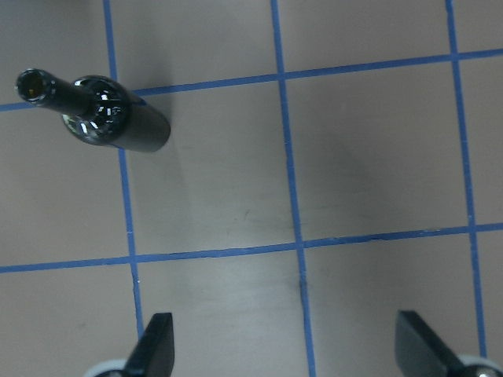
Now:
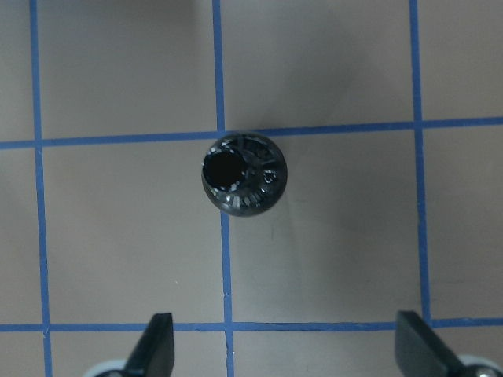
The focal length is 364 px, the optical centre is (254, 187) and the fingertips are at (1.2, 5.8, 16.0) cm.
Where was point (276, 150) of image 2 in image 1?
[125, 93]
